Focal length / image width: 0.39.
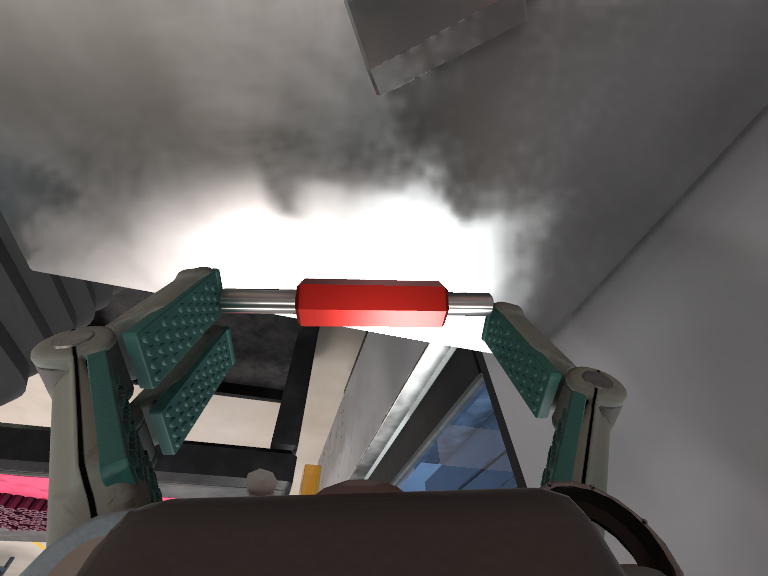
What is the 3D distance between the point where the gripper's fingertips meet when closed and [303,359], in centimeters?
102.0

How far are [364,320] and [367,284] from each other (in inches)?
0.57

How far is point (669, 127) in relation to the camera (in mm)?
139

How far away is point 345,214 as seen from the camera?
0.529 feet

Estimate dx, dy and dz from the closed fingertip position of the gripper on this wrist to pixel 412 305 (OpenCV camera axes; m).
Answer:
(0.021, -0.008, -0.008)

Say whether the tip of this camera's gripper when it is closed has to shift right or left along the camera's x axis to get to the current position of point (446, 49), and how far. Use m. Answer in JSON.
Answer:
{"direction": "right", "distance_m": 0.027}

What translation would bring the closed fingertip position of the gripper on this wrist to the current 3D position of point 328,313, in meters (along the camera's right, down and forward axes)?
(-0.012, -0.005, -0.010)

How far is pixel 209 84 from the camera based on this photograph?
0.407 feet

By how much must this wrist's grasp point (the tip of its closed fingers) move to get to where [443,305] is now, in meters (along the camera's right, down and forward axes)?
(0.033, -0.008, -0.008)

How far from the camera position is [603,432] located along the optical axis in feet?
0.260

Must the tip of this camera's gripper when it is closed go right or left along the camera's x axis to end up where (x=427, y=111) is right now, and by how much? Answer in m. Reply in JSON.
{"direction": "right", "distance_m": 0.028}

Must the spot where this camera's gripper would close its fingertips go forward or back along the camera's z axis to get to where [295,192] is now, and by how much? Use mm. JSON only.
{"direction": "forward", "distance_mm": 21}

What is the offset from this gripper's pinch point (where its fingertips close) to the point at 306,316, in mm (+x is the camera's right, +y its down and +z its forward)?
(-20, -4, -9)

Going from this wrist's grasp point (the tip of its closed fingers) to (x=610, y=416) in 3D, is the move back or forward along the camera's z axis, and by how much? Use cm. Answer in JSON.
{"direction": "back", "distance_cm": 4.6}

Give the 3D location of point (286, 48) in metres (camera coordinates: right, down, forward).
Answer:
(-0.036, -0.089, 0.117)

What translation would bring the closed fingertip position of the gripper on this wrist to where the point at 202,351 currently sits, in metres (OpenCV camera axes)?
(-0.057, 0.008, -0.016)

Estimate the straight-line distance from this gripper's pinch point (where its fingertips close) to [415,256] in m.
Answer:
0.064

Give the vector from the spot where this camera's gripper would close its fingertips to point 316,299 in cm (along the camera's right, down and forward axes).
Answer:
(-1.6, -1.1, -1.1)

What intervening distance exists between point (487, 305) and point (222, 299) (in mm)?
105

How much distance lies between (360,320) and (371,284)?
15 mm
